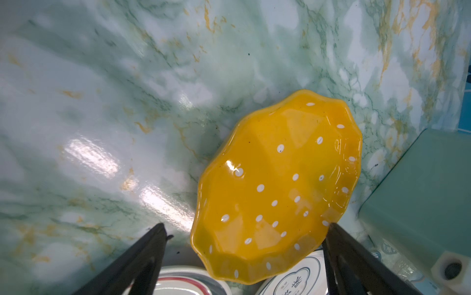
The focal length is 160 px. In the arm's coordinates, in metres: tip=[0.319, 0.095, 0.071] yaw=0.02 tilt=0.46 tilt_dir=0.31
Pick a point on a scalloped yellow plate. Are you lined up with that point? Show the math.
Scalloped yellow plate: at (278, 179)
Going straight down, the gripper lands at: (217, 182)
Offset right in the image ≈ 0.066 m
Offset up in the image ≈ -0.017 m
Image right, in the arm's axes = (cos(yaw), sin(yaw)) = (cos(0.02), sin(0.02)) = (1.000, 0.020)
Image up, in the arm's axes = (-sin(yaw), cos(yaw)) = (-0.020, 1.000)
Move = offset right · image right + offset up · image up = 0.066 · (1.000, 0.020) + (-0.017) · (-0.020, 1.000) = (0.066, -0.016) m
New position = tip + move = (0.319, 0.095) + (0.066, -0.016) = (0.385, 0.079) m
Length of the move = √(0.066² + (-0.016)²) = 0.068 m
Lined up (within 0.02 m)? 0.068 ≥ 0.02, so no
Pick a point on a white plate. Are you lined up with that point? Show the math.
White plate: at (305, 280)
Going straight down, the gripper lands at: (217, 182)
Offset right in the image ≈ 0.136 m
Offset up in the image ≈ -0.217 m
Image right, in the arm's axes = (cos(yaw), sin(yaw)) = (cos(0.02), sin(0.02)) = (1.000, 0.020)
Image up, in the arm's axes = (-sin(yaw), cos(yaw)) = (-0.020, 1.000)
Move = offset right · image right + offset up · image up = 0.136 · (1.000, 0.020) + (-0.217) · (-0.020, 1.000) = (0.140, -0.214) m
New position = tip + move = (0.319, 0.095) + (0.140, -0.214) = (0.459, -0.119) m
Length of the move = √(0.140² + (-0.214)²) = 0.256 m
Lined up (within 0.02 m)? 0.256 ≥ 0.02, so no
